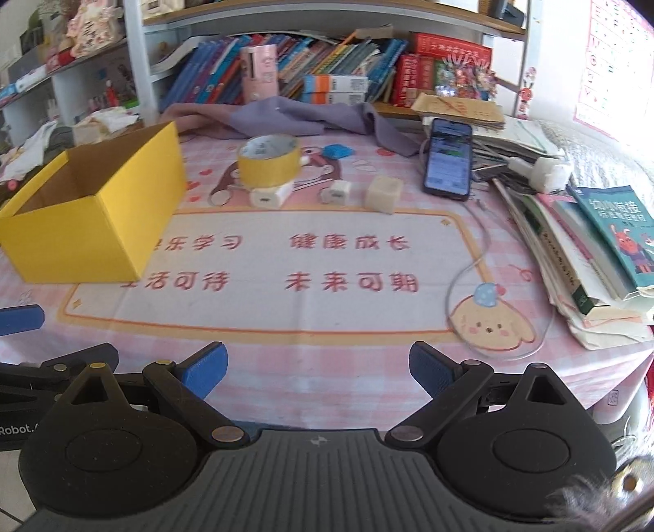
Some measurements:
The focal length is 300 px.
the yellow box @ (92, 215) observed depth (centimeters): 23
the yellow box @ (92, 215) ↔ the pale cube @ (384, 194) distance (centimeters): 34
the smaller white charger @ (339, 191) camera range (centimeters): 39
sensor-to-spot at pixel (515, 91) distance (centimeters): 53
